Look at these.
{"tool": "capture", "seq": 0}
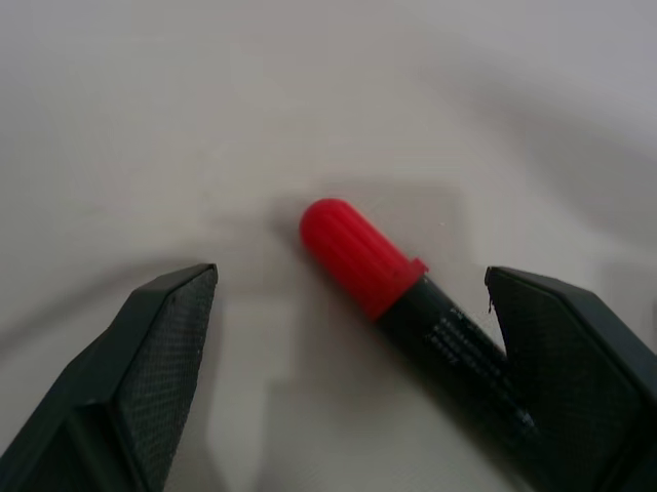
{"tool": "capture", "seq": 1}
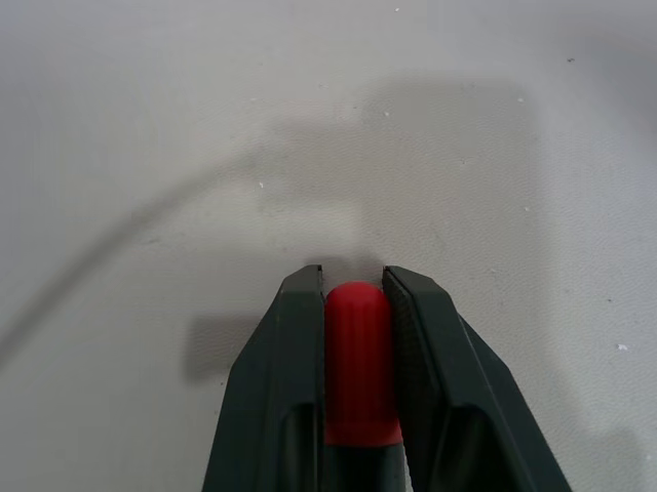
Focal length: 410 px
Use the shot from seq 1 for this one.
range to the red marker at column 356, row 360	8 cm
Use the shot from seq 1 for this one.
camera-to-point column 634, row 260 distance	11 cm
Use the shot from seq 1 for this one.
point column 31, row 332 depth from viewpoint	10 cm
